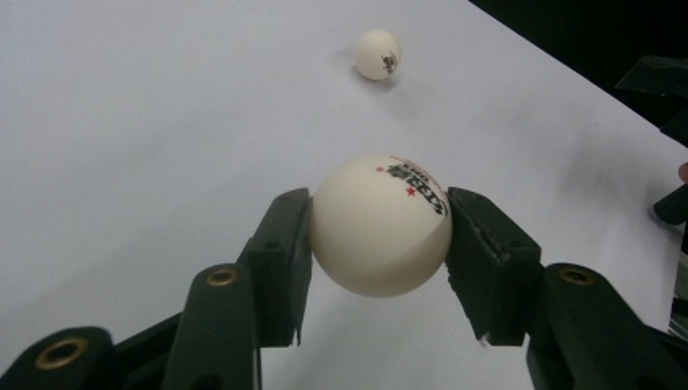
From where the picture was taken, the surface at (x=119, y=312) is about 6 in away.
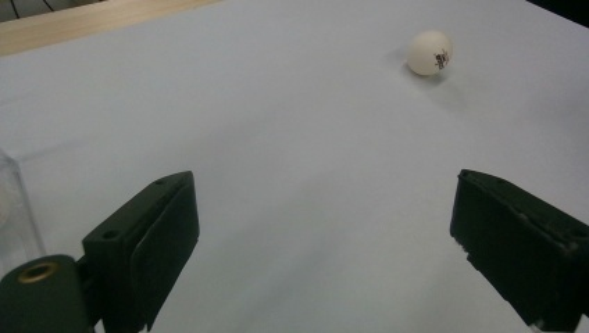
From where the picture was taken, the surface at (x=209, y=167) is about 8 in away.
